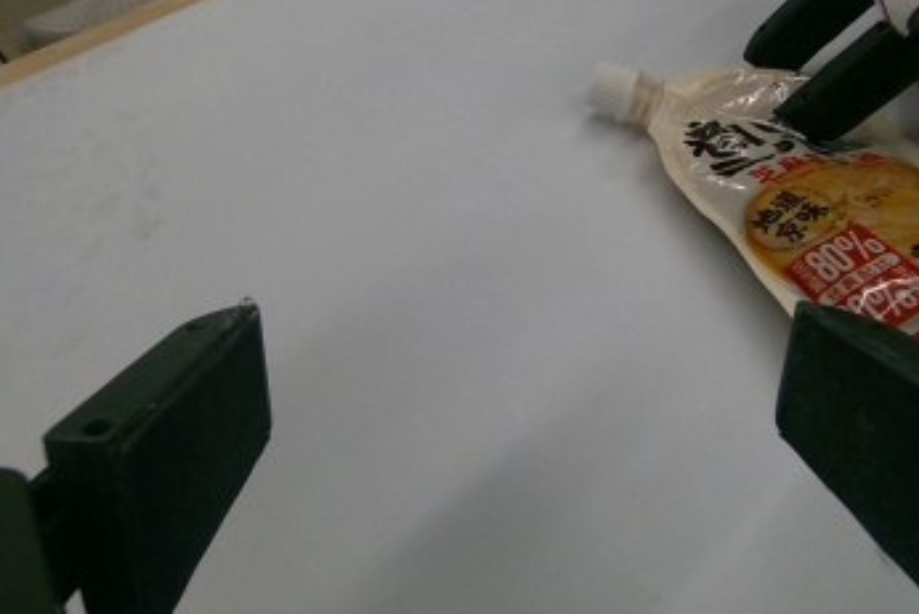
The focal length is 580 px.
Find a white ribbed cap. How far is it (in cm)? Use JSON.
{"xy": [614, 78], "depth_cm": 21.8}
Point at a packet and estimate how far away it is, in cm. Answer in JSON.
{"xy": [864, 235], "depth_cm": 15.6}
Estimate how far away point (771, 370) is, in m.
0.16
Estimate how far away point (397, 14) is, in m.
0.31
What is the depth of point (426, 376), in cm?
17.2
